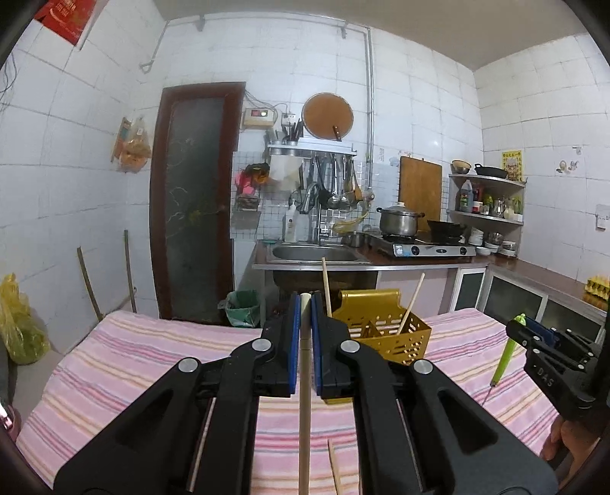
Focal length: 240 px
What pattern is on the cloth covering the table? Stripes
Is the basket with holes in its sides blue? No, the basket with holes in its sides is yellow.
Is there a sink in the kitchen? Yes, there is.
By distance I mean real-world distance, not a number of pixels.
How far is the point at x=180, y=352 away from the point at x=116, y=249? 4.8 ft
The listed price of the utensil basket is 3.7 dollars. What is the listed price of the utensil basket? The utensil basket is listed at 3.7 dollars.
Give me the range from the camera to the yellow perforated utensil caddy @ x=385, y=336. 0.9 ft
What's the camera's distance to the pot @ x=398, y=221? 4.2 ft
